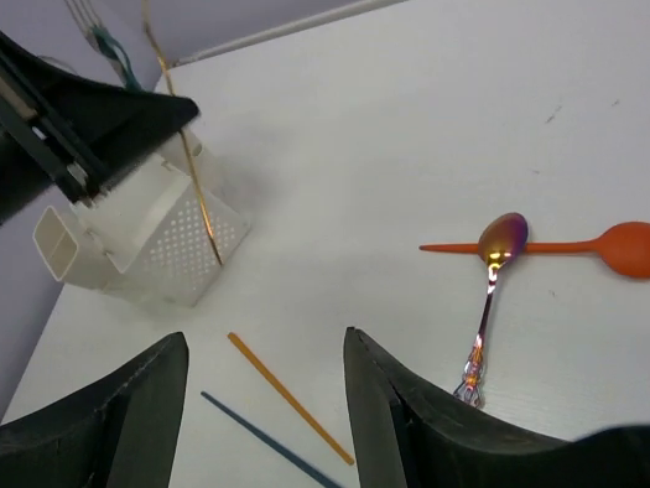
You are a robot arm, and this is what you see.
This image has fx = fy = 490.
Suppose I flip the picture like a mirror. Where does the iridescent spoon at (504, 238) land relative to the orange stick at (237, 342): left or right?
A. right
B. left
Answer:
B. left
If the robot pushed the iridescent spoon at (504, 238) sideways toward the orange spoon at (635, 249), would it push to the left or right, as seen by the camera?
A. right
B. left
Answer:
A. right
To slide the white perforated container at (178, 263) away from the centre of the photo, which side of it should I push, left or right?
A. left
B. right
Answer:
B. right
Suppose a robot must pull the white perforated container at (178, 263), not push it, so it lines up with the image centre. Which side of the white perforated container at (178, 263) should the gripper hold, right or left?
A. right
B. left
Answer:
A. right
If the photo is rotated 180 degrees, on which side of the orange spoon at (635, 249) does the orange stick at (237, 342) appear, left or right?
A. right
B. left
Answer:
A. right
